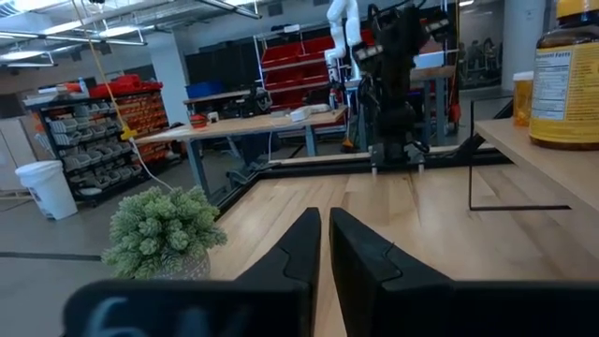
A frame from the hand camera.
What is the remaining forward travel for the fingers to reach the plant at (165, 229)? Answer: The gripper's remaining advance to be level with the plant at (165, 229) is 22.1 cm.
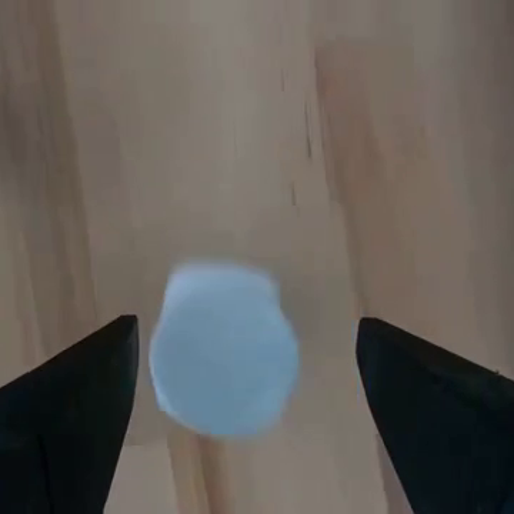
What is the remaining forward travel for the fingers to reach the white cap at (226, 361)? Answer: The gripper's remaining advance to be level with the white cap at (226, 361) is 0.9 cm.
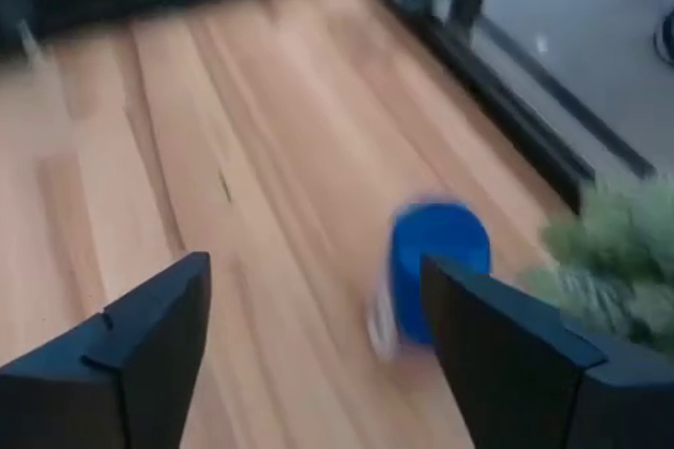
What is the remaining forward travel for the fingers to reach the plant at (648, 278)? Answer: The gripper's remaining advance to be level with the plant at (648, 278) is 5.2 cm.
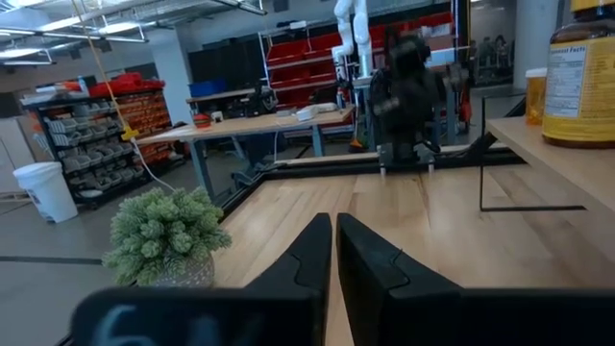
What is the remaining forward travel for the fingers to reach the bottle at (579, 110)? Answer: The gripper's remaining advance to be level with the bottle at (579, 110) is 19.6 cm.
